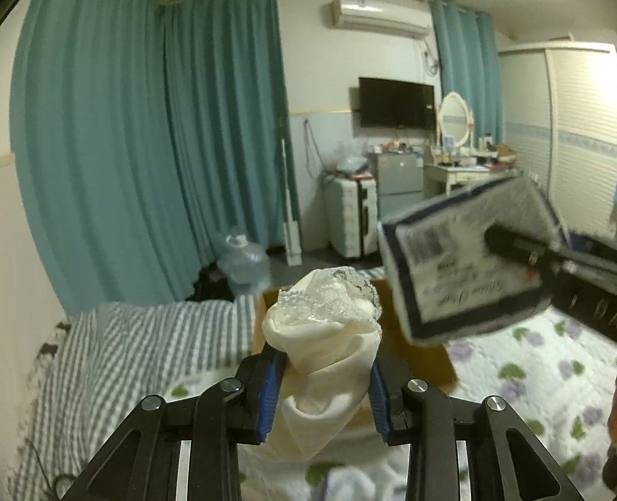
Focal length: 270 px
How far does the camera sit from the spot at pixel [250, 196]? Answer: About 2.092 m
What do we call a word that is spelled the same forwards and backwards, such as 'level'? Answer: It is called a palindrome.
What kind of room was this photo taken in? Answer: A bedroom.
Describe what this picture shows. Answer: Black gripper jaws hold a bunched cream-coloured cloth with a lacy edge in front of an open box, while another gripper at the right holds up a pale package with a dark border.
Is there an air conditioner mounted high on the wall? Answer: Yes, a white air conditioner is mounted high on the wall.
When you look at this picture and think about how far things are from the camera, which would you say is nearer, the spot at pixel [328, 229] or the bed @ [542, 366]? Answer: The bed @ [542, 366]
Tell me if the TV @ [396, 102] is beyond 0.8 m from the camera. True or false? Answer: True
